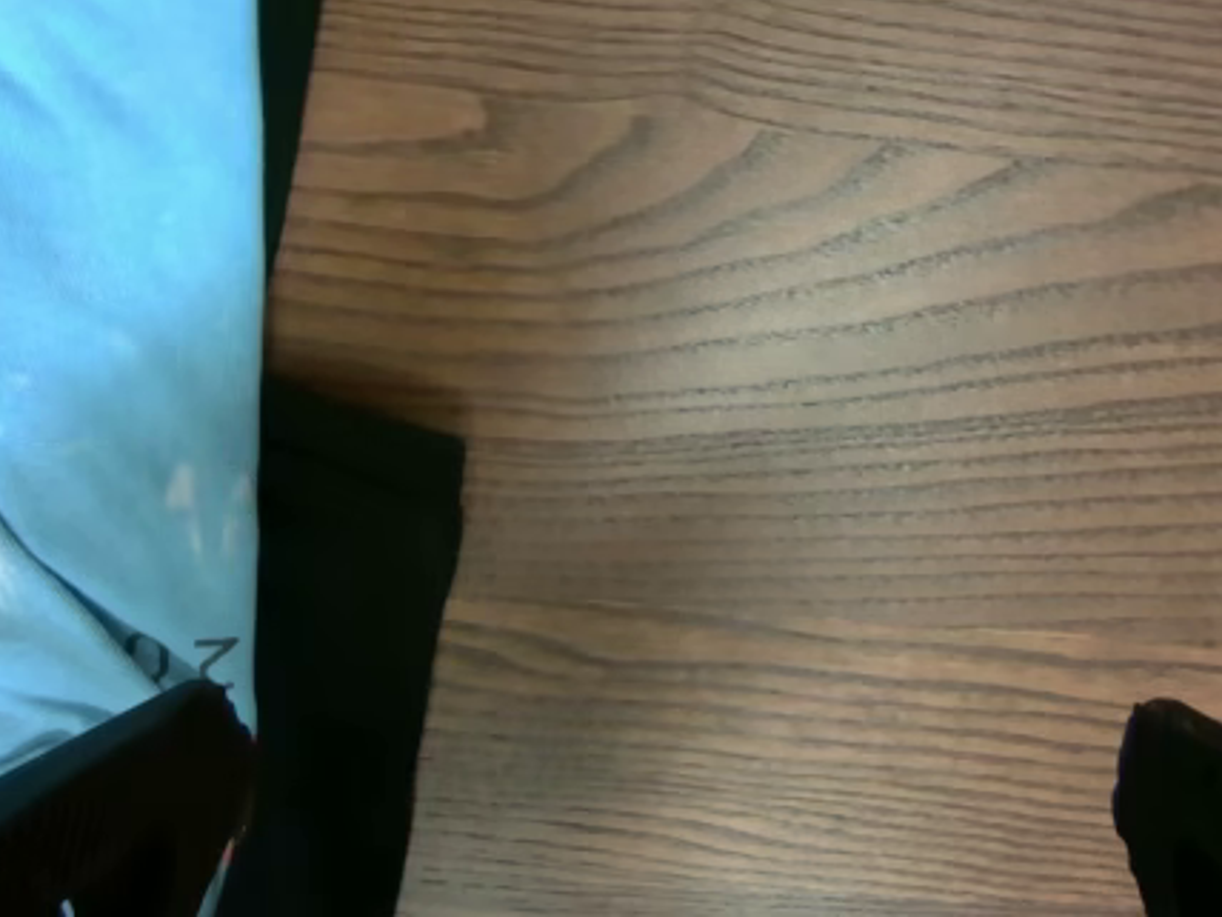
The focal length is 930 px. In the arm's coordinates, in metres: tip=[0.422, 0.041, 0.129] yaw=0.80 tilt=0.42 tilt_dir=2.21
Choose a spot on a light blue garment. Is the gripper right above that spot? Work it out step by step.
Light blue garment: at (15, 98)
Where the gripper would land: (640, 521)
Gap right in the picture ≈ -0.140 m
Gap up in the picture ≈ 0.097 m
Picture right, in the arm's axes = (cos(yaw), sin(yaw)) = (cos(0.80), sin(0.80)) = (0.697, 0.717)
Picture up, in the arm's axes = (-sin(yaw), cos(yaw)) = (-0.717, 0.697)
Move = gap right · picture right + gap up · picture up = -0.140 · (0.697, 0.717) + 0.097 · (-0.717, 0.697) = (-0.167, -0.033) m
New position = tip + move = (0.422, 0.041) + (-0.167, -0.033) = (0.255, 0.008) m
Distance to move = √((-0.167)² + (-0.033)²) = 0.170 m
Lined up (within 0.02 m)? 0.170 ≥ 0.02, so no
